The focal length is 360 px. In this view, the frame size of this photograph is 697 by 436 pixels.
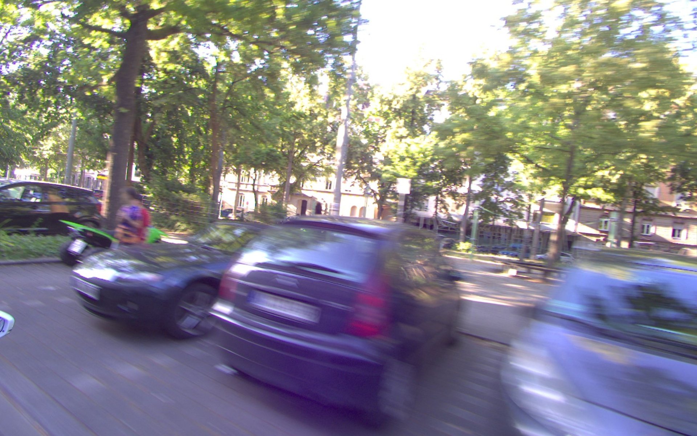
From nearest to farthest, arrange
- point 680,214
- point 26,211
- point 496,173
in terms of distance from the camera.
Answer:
point 26,211, point 496,173, point 680,214

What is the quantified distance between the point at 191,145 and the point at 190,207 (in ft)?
35.2

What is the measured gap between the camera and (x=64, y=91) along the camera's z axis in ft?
50.1

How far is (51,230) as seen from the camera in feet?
29.1

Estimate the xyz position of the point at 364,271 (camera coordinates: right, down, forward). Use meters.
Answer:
(0.11, 0.34, 2.88)

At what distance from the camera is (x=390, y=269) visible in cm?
261

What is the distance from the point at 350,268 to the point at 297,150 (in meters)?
43.3

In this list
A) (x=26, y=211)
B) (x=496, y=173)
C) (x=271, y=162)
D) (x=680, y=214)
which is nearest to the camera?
(x=26, y=211)

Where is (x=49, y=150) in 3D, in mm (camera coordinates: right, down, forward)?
(-40824, -10093, 48607)

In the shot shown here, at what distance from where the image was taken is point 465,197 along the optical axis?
3783 centimetres

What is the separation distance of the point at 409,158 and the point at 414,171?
3.33 metres

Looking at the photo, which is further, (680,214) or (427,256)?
(680,214)

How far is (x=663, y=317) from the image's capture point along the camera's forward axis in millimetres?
3720

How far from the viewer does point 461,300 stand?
15.2 ft

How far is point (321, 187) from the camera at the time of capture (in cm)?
5127

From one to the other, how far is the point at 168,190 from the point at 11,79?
21.4 feet

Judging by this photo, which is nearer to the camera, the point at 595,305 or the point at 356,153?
the point at 595,305

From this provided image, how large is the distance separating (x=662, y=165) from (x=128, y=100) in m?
14.1

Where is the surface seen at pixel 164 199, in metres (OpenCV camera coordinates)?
(-8.44, -1.24, 16.25)

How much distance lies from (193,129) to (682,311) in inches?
1083

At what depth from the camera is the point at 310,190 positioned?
5170 centimetres

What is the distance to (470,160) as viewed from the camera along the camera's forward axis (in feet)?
38.8

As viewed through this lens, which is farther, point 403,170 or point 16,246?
point 403,170
